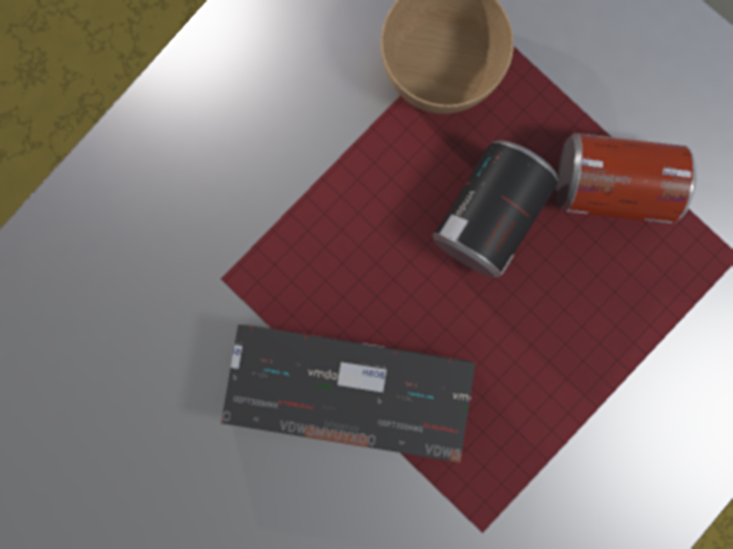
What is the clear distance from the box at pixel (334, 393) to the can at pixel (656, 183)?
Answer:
166 millimetres.
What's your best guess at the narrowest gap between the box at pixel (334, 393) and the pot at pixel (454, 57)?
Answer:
226 millimetres.
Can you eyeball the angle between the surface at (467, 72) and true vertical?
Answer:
90 deg.
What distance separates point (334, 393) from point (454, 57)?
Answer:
353 millimetres.
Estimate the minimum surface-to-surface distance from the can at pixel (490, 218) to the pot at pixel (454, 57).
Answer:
39 millimetres.
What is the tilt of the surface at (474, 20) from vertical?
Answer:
20 deg.
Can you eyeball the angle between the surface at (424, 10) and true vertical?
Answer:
19 deg.
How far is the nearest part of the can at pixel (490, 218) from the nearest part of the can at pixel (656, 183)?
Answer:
7 millimetres.
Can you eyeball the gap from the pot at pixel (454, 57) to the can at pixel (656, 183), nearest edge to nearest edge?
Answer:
84 millimetres.
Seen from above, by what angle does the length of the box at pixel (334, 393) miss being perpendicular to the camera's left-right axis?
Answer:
81 deg.
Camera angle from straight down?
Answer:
4 deg.
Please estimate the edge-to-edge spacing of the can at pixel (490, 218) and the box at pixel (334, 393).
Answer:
81 millimetres.
